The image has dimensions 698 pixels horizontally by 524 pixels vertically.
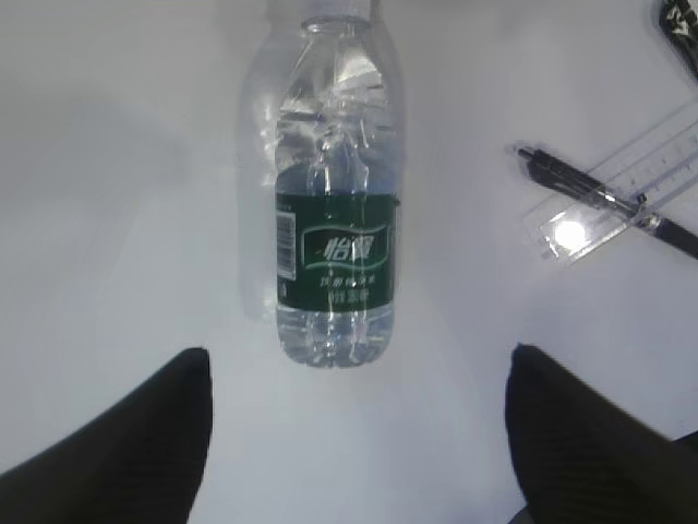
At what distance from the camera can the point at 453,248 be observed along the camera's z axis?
1.006 feet

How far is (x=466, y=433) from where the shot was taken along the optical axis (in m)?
0.327

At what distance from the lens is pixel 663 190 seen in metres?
0.307

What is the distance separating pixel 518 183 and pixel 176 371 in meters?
0.244

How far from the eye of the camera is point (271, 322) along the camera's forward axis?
307mm

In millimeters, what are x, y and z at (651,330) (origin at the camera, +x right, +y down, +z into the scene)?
(181, 52, 324)

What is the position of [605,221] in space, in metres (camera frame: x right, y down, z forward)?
(0.146, -0.013, 0.308)

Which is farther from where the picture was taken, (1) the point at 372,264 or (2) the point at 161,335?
(2) the point at 161,335

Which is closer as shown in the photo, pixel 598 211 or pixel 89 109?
pixel 89 109

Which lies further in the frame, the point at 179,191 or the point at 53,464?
the point at 179,191

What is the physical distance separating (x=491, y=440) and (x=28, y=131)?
0.313 meters

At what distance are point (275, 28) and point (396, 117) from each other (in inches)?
3.07

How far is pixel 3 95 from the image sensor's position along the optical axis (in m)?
0.276

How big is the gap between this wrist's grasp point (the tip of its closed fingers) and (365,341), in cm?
14.2

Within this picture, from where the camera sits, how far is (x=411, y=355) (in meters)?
0.316

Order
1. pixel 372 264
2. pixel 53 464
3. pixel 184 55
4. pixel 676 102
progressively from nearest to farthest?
pixel 53 464
pixel 372 264
pixel 184 55
pixel 676 102

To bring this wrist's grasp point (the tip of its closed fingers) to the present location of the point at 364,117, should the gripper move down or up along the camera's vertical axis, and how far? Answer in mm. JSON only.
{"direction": "up", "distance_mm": 95}

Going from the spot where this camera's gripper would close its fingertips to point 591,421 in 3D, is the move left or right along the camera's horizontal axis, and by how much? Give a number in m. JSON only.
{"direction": "right", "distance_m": 0.036}

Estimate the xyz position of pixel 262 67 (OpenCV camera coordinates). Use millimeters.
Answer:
(-46, -93, 283)

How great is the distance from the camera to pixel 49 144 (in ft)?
0.925

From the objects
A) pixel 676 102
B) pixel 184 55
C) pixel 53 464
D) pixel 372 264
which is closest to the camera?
pixel 53 464

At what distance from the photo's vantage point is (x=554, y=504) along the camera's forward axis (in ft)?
0.319

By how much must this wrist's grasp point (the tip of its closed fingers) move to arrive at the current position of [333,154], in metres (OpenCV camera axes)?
(-0.010, -0.072, 0.124)

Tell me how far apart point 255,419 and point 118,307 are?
10.1 cm

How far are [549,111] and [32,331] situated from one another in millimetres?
309

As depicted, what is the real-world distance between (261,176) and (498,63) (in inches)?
5.60

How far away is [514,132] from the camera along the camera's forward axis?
0.978ft
